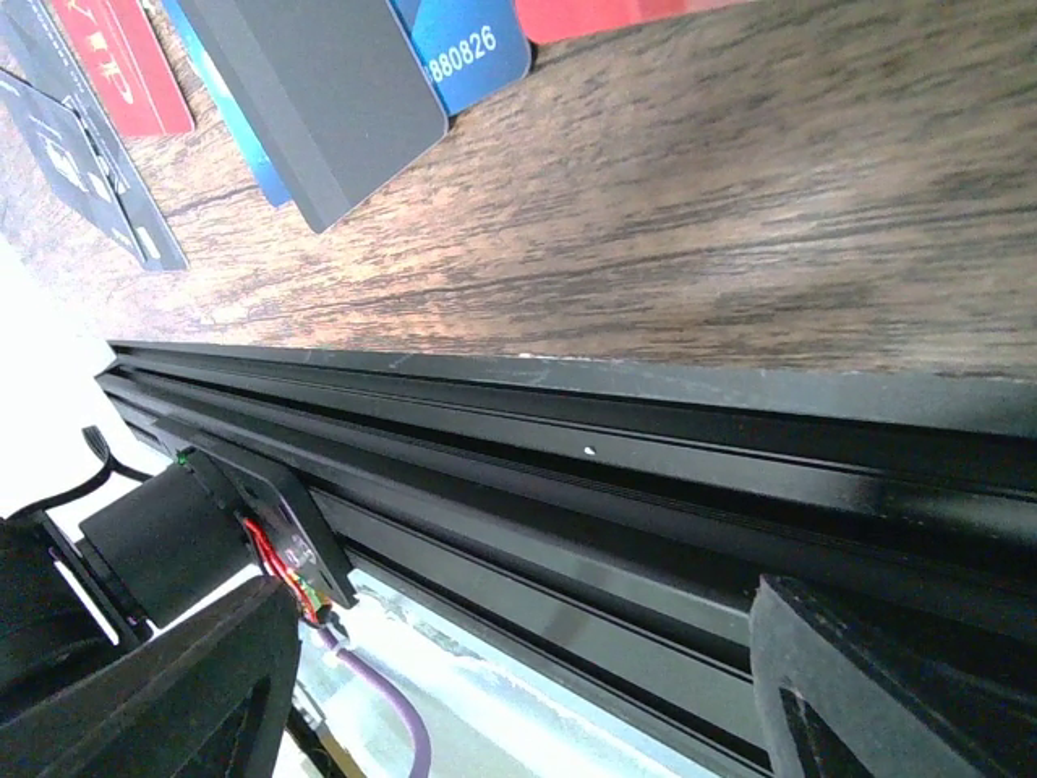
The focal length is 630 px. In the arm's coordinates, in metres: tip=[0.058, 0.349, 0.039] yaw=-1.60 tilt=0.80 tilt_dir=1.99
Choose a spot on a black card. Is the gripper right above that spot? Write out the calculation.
Black card: at (38, 44)
Spot straight below the gripper: (687, 452)
Gap right in the picture: about -0.215 m
Gap up in the picture: about 0.039 m
Picture right, in the arm's axes = (cos(yaw), sin(yaw)) = (cos(-1.60), sin(-1.60)) = (-0.029, -1.000)
Picture up, in the arm's axes = (-sin(yaw), cos(yaw)) = (1.000, -0.029)
Move = gap right * picture right + gap up * picture up = -0.215 * (-0.029, -1.000) + 0.039 * (1.000, -0.029) = (0.045, 0.214) m
Goal = tip + move = (0.058, 0.349) + (0.045, 0.214) = (0.103, 0.563) m
Distance to move = sqrt(0.045^2 + 0.214^2) = 0.219 m
Lined up (within 0.02 m)? 0.219 >= 0.02, so no
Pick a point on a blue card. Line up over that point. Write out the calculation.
Blue card: at (470, 44)
Spot straight below the gripper: (687, 452)
Gap right in the picture: about -0.033 m
Gap up in the picture: about 0.068 m
Picture right, in the arm's axes = (cos(yaw), sin(yaw)) = (cos(-1.60), sin(-1.60)) = (-0.029, -1.000)
Picture up, in the arm's axes = (-sin(yaw), cos(yaw)) = (1.000, -0.029)
Move = gap right * picture right + gap up * picture up = -0.033 * (-0.029, -1.000) + 0.068 * (1.000, -0.029) = (0.069, 0.031) m
Goal = tip + move = (0.058, 0.349) + (0.069, 0.031) = (0.127, 0.380) m
Distance to move = sqrt(0.069^2 + 0.031^2) = 0.076 m
Already lined up (within 0.02 m)? 0.076 >= 0.02, so no
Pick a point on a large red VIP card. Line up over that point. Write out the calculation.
Large red VIP card: at (114, 39)
Spot straight below the gripper: (687, 452)
Gap right in the picture: about -0.154 m
Gap up in the picture: about 0.050 m
Picture right, in the arm's axes = (cos(yaw), sin(yaw)) = (cos(-1.60), sin(-1.60)) = (-0.029, -1.000)
Picture up, in the arm's axes = (-sin(yaw), cos(yaw)) = (1.000, -0.029)
Move = gap right * picture right + gap up * picture up = -0.154 * (-0.029, -1.000) + 0.050 * (1.000, -0.029) = (0.054, 0.153) m
Goal = tip + move = (0.058, 0.349) + (0.054, 0.153) = (0.112, 0.502) m
Distance to move = sqrt(0.054^2 + 0.153^2) = 0.162 m
Already lined up (within 0.02 m)? 0.162 >= 0.02, so no
